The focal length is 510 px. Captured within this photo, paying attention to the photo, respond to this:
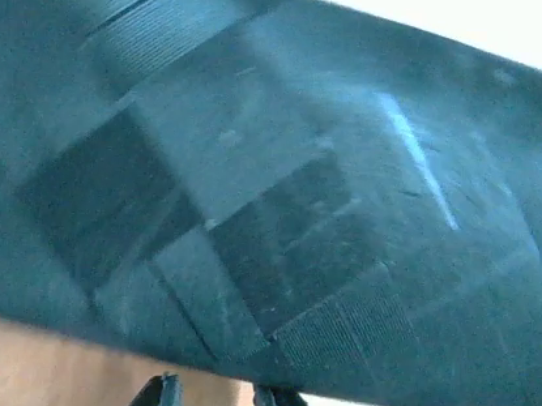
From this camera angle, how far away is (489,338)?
8.2cm

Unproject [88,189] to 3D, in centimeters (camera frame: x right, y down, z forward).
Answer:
(-2.6, -0.2, 7.0)

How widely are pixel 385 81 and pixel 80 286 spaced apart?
0.174 ft

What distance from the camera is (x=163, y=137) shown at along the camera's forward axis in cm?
7.0

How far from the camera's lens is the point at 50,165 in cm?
7.0

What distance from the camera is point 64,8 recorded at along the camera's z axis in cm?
7.1

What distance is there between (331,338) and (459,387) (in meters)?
0.02

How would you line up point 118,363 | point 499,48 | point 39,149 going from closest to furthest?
1. point 39,149
2. point 118,363
3. point 499,48

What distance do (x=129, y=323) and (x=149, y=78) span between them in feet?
0.12

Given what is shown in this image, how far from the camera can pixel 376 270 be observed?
0.247 feet

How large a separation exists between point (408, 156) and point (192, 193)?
0.03m

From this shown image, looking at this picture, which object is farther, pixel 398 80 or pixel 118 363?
pixel 118 363

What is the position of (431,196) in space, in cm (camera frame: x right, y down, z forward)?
(2.2, -0.1, 7.4)

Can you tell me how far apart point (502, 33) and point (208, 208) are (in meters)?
0.09

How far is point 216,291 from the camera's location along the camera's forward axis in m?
0.07

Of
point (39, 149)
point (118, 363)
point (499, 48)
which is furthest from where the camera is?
point (499, 48)

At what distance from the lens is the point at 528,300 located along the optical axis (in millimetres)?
81

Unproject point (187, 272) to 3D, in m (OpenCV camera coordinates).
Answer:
(-0.012, 0.010, 0.072)

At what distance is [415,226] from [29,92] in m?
0.06

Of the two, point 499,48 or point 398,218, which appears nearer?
point 398,218

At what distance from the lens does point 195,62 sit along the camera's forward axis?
0.07 metres

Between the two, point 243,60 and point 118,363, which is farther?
point 118,363

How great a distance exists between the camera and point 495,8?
4.81 inches
